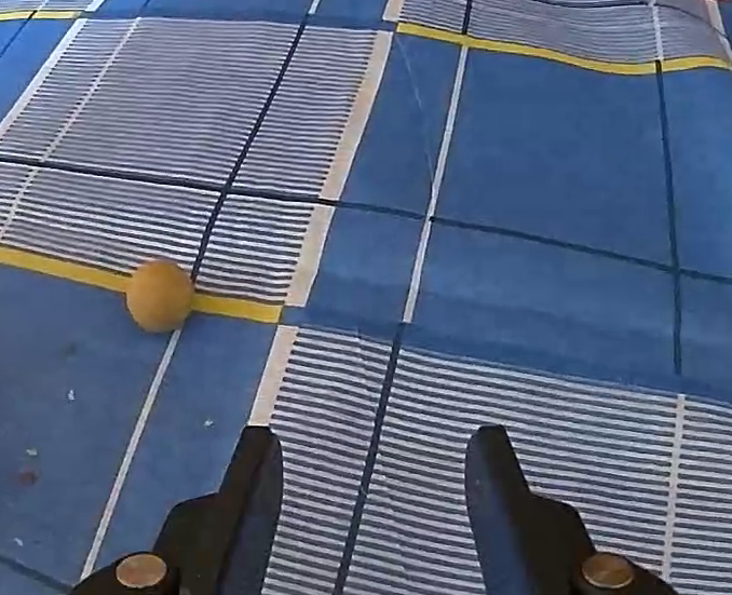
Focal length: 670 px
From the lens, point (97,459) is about 20.0 cm away.
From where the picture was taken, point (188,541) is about 8.6 cm away.
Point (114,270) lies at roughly 23.7 cm from the camera.
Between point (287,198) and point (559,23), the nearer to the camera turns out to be point (287,198).
